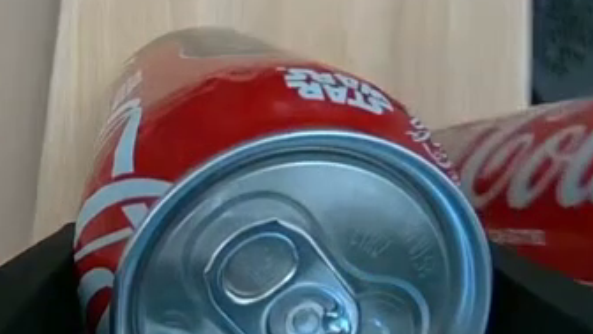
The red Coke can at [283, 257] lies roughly 32 millimeters from the fingertips.
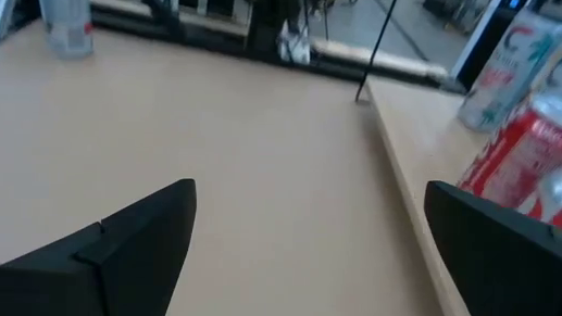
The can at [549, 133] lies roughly 239 millimeters from the fingertips.
